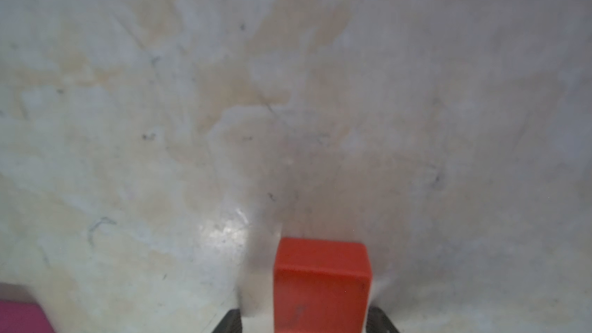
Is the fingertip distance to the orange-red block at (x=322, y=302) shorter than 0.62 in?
no
